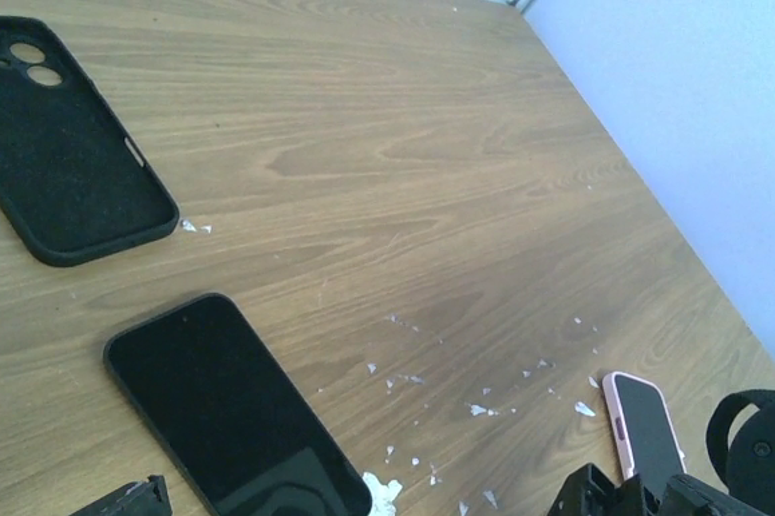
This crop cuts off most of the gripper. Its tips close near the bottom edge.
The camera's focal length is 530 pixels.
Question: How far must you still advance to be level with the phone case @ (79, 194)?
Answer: 203 millimeters in the pointing direction.

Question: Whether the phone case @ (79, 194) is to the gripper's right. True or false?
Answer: False.

